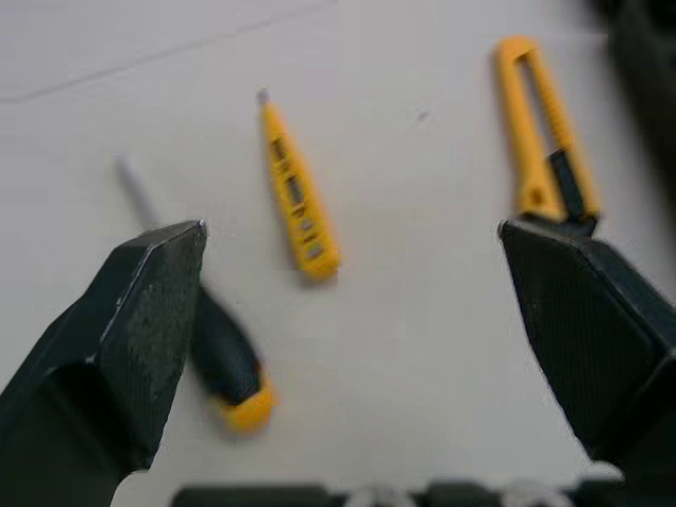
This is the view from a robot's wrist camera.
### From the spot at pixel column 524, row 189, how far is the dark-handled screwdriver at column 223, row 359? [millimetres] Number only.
150

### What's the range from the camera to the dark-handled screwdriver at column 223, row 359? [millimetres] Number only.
151

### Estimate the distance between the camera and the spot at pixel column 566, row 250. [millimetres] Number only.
73

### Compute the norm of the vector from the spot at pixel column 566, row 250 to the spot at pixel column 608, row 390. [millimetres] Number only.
24

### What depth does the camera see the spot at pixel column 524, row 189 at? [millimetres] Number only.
190

